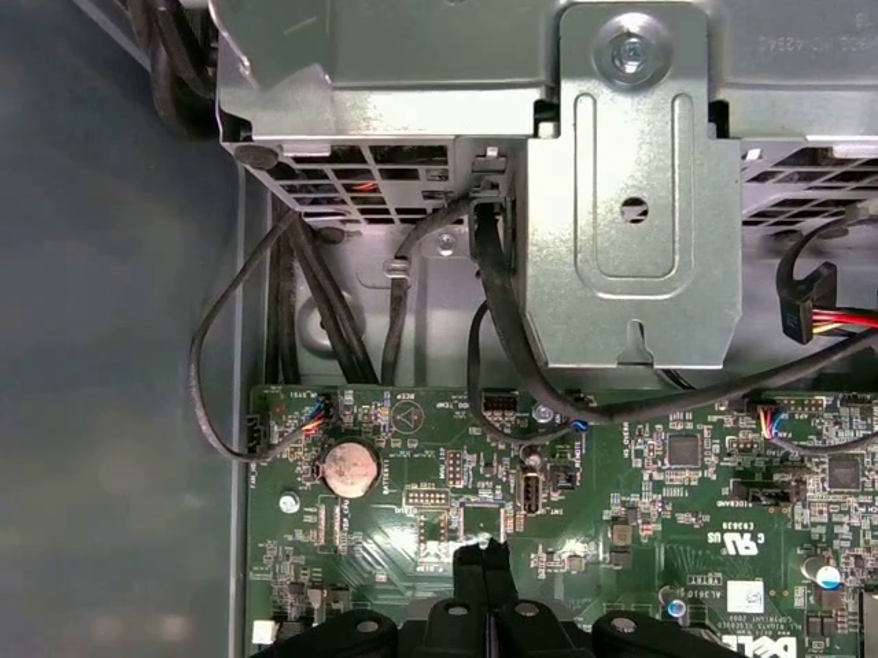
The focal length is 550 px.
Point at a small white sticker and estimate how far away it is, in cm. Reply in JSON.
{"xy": [745, 595], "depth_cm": 19.6}
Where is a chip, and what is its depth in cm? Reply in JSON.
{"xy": [683, 446], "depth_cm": 19.9}
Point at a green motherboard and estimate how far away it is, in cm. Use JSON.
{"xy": [681, 507], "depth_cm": 19.8}
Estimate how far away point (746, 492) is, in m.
0.20
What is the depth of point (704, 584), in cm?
19.7
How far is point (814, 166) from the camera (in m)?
0.14
